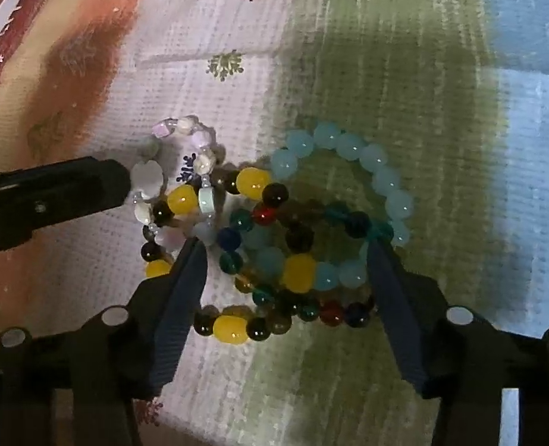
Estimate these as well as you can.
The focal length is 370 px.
deeper object, point 19,228 vs point 33,63: point 33,63
camera depth of point 266,6 (centimeters): 17.8
point 35,68 depth value (centimeters): 24.1
closer one (point 118,69, point 518,145): point 518,145
Euclidean distance point 19,228 to point 266,6 (centimeters): 16.8
point 300,323 ↔ point 35,68 distance (centimeters): 28.6
